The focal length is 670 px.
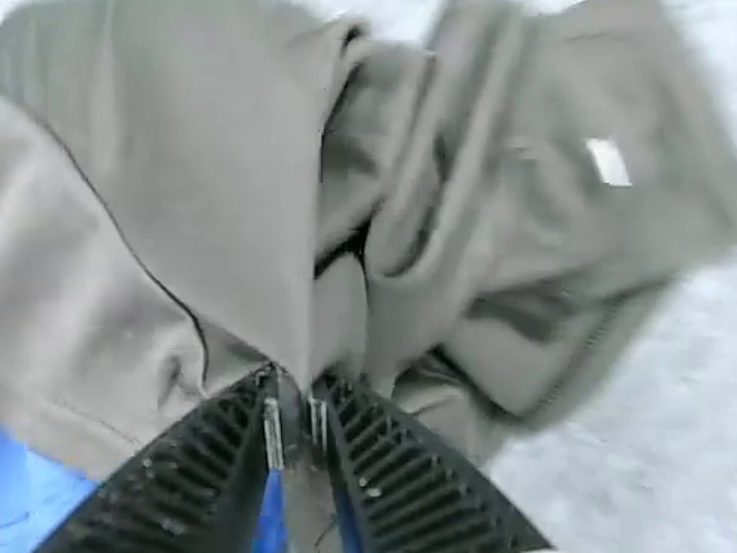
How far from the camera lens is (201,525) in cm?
8.3

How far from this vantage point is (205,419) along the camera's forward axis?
10.4 centimetres

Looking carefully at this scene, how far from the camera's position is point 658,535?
288 millimetres

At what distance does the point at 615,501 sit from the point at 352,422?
216 millimetres

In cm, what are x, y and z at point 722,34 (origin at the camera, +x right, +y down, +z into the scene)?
(14.2, -9.7, 27.9)

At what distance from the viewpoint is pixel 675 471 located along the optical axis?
0.941 ft

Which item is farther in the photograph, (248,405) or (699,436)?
(699,436)

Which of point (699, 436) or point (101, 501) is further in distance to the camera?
point (699, 436)

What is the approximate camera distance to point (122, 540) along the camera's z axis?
0.260 ft

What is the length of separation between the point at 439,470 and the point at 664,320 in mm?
216

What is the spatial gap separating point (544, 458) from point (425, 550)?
0.208m

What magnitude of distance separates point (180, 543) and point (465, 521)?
1.39 inches

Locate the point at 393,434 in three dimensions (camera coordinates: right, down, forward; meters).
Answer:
(0.004, 0.024, 0.103)

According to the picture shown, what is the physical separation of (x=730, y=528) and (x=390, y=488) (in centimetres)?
26.2

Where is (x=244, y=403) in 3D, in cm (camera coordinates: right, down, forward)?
(-2.1, 2.1, 11.1)

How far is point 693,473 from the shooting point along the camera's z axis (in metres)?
0.289

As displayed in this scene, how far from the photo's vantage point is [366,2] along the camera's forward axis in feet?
0.837

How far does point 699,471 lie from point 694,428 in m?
0.018

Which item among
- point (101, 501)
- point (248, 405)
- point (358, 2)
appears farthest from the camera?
point (358, 2)

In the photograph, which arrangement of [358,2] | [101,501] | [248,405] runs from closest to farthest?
[101,501] → [248,405] → [358,2]

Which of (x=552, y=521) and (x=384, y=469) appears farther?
(x=552, y=521)

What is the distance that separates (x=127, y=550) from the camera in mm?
78

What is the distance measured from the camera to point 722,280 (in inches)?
11.20
